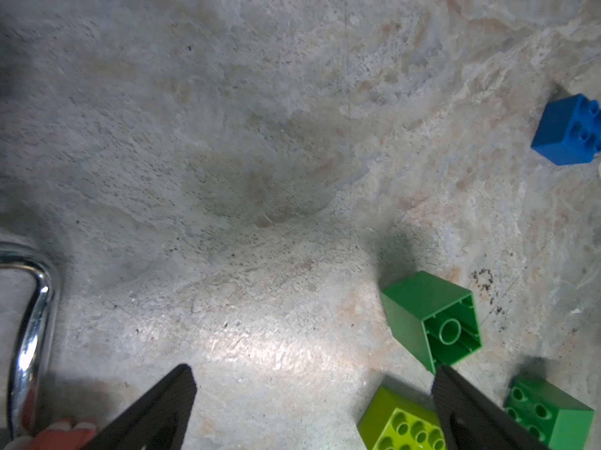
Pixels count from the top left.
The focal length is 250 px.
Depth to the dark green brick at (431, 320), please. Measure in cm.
The dark green brick at (431, 320) has a depth from the camera of 13.0cm.
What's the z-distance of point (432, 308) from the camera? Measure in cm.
Point (432, 308) lies at roughly 12.2cm from the camera.
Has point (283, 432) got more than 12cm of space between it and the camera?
Yes
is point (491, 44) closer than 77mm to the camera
No
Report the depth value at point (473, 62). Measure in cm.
In camera coordinates, point (473, 62) has a depth of 15.6cm.
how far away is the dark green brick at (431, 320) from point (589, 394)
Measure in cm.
The Euclidean distance from point (589, 394) to the dark green brick at (431, 320) measures 23.5cm.
